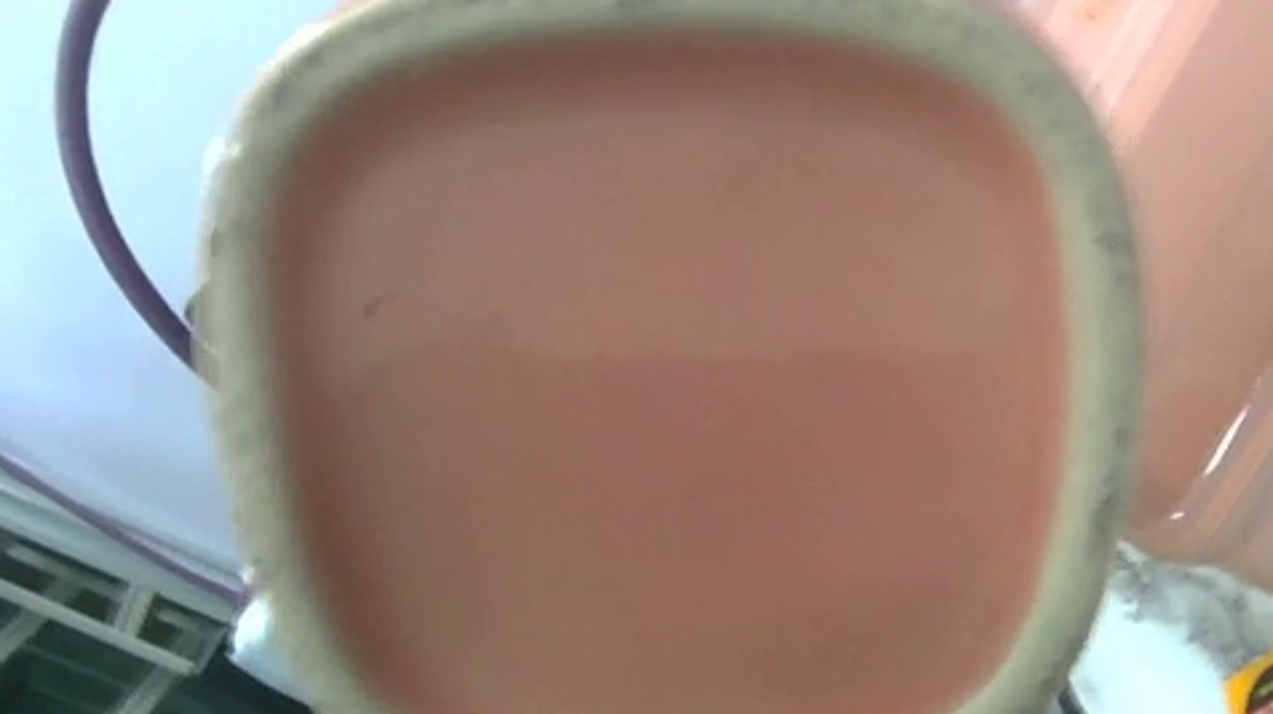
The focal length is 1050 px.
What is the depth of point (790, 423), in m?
0.061
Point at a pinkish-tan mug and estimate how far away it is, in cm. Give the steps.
Location: (669, 268)
Opposite edges: (212, 404), (1132, 281)
Span in pixels = sqrt((1132 - 212)**2 + (404 - 281)**2) = 928 px
Actual span ~ 5.0 cm
Distance = focal length * actual span / span in pixels = 1050 * 5.0 / 928 = 5.7 cm
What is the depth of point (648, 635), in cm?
6.5
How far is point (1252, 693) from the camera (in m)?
0.427
